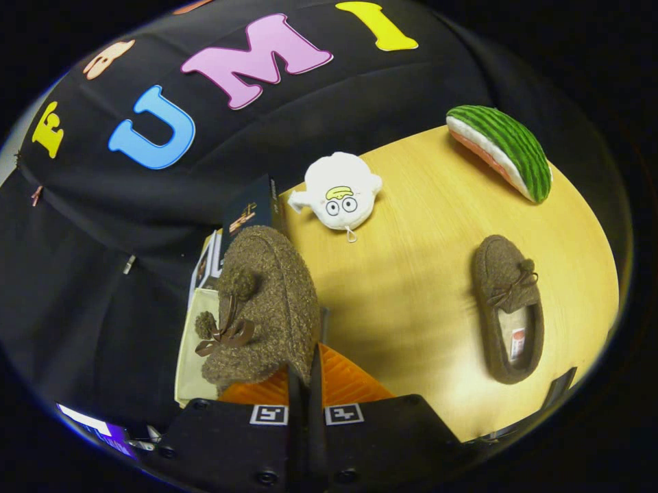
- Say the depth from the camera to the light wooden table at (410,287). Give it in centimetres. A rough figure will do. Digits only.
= 36
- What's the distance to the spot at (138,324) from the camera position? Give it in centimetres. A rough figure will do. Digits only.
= 70
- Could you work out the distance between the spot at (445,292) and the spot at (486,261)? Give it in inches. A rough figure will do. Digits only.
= 4
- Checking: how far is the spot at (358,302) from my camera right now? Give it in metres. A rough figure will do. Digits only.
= 0.39
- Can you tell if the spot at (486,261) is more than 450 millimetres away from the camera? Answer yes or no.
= No.
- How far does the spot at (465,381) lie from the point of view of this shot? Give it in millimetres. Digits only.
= 229
